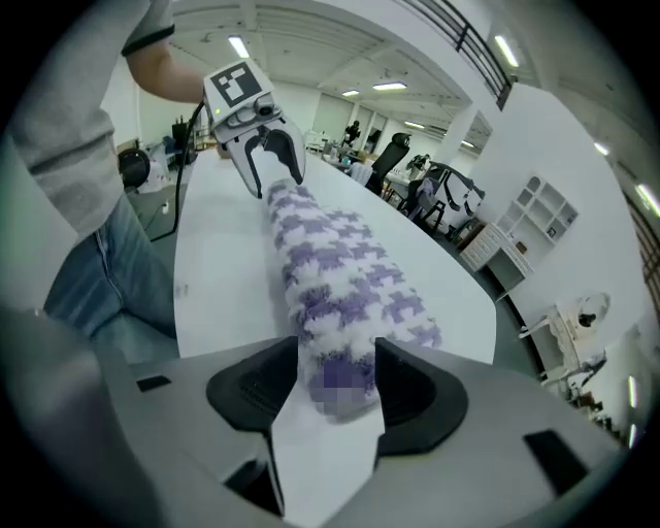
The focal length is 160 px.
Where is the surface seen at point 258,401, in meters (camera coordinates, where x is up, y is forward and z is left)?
(-0.074, 0.064, 0.039)

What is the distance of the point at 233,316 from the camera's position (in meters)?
0.152

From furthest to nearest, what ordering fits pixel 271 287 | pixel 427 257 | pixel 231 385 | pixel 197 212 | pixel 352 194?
pixel 352 194
pixel 427 257
pixel 197 212
pixel 271 287
pixel 231 385

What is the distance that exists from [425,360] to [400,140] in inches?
101.16

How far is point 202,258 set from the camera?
0.188m

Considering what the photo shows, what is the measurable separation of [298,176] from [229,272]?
7.13 inches

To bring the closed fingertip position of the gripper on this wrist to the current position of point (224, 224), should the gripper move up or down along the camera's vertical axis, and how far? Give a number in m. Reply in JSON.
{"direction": "up", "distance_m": 0.126}

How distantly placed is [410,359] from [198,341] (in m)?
0.187

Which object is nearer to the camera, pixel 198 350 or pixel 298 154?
pixel 198 350

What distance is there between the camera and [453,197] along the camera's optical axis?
2577 mm

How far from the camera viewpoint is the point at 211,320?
5.54 inches

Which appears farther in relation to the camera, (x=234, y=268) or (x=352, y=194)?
(x=352, y=194)

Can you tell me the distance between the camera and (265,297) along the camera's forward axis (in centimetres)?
17.8

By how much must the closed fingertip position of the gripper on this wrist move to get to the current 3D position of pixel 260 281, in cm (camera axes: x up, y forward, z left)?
(3.2, 8.4, 8.4)

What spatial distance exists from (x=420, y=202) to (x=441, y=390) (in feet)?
8.073

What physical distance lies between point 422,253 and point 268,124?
40.2 centimetres

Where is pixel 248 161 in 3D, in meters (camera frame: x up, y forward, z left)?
(0.145, 0.182, 0.116)

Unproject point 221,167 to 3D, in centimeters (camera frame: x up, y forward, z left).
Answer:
(34.8, 44.0, 39.2)

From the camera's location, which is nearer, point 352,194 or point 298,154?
point 298,154

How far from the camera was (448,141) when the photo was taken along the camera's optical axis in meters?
2.722

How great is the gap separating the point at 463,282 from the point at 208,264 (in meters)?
0.527

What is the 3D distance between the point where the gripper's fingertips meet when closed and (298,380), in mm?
65

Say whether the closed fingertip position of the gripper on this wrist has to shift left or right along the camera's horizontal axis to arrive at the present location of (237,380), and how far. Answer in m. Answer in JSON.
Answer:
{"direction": "left", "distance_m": 0.035}

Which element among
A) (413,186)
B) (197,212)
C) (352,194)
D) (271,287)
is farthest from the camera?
(413,186)

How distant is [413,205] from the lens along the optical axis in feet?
7.396

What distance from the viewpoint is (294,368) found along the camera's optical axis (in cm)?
10.1

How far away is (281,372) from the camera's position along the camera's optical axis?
87 mm
